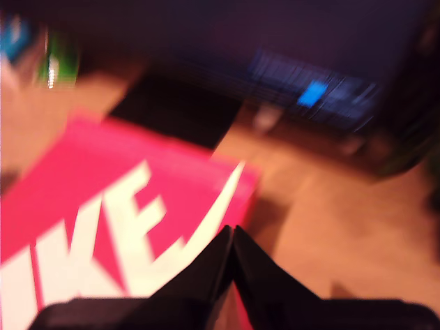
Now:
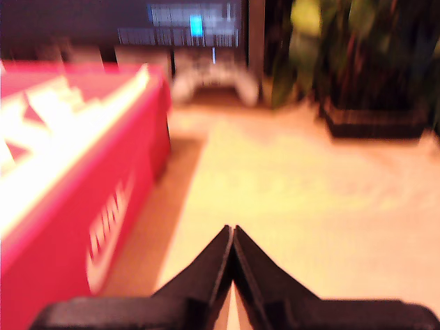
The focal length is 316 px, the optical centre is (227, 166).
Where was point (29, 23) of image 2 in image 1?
[107, 34]
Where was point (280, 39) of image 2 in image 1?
[419, 102]
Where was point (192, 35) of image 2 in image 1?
[301, 103]
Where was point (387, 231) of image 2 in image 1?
out of view
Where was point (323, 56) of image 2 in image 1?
out of view
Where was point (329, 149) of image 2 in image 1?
[437, 270]
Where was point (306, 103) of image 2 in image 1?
[423, 166]
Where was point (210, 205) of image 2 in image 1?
out of view
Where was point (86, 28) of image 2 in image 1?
[173, 60]
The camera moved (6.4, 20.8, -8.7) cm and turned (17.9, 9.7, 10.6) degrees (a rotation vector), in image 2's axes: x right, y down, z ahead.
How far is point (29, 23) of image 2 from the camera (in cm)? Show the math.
In image 1: (107, 34)
Lens distortion: small
Corrected for the turn = (107, 34) rotated by (-17.9, -9.7, -10.6) degrees = (38, 162)
Shift in y = 162 - 23 = 139 px
Pixels from centre = 162 - 166 = -4 px
Depth = (focal length × move down - pixels from centre × move ahead) / shift = (316 × 20.8 - (-4) × (-8.7)) / 139 = (6572.8 - 34.8) / 139 = 6538 / 139 = 47.0 cm
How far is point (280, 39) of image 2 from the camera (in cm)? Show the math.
In image 1: (419, 102)
Lens distortion: small
Corrected for the turn = (419, 102) rotated by (-17.9, -9.7, -10.6) degrees = (344, 176)
Shift in y = 176 - 39 = 137 px
Pixels from centre = 176 - 166 = 10 px
Depth = (focal length × move down - pixels from centre × move ahead) / shift = (316 × 20.8 - 10 × (-8.7)) / 137 = (6572.8 - (-87)) / 137 = 6659.8 / 137 = 48.6 cm
